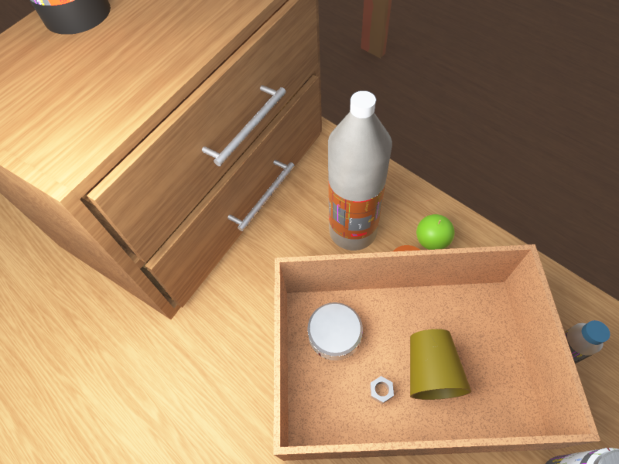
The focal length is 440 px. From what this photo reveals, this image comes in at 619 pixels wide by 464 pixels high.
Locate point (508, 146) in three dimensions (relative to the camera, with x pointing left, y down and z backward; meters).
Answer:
(-0.850, -0.365, -1.893)

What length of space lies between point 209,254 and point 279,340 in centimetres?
21.4

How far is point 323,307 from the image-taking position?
2.288 feet

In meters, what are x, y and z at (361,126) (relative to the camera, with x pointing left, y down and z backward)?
(-0.066, -0.133, -0.558)

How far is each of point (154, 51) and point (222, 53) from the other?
8.4 cm

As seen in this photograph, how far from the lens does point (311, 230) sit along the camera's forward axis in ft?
2.668

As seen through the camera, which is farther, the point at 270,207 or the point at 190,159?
the point at 270,207

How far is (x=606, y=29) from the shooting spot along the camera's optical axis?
224.6 cm

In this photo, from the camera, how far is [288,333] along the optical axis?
2.344ft

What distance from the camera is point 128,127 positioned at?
1.589 ft

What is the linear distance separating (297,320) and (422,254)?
230 mm

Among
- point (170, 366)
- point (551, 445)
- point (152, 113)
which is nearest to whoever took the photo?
point (152, 113)

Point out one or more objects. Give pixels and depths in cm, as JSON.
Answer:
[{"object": "bottle", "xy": [586, 339], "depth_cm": 60.1}, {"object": "can", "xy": [335, 331], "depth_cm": 67.7}, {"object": "nut", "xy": [387, 384], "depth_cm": 65.3}]

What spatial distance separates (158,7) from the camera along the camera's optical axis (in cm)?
59.4

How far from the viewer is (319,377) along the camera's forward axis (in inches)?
26.67

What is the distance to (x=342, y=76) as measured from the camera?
216.0cm

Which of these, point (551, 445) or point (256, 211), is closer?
point (551, 445)

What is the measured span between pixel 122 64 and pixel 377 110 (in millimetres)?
1626
